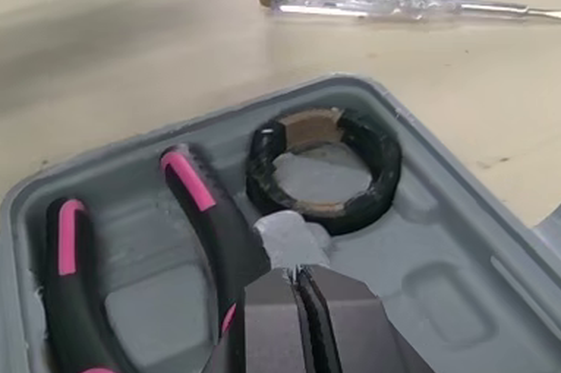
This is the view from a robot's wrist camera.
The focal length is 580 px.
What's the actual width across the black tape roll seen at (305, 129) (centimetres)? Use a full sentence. The span of the black tape roll seen at (305, 129) from edge to edge is 4.3 centimetres.
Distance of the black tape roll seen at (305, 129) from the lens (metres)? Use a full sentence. The distance between the lens and the black tape roll seen at (305, 129) is 0.170 metres.
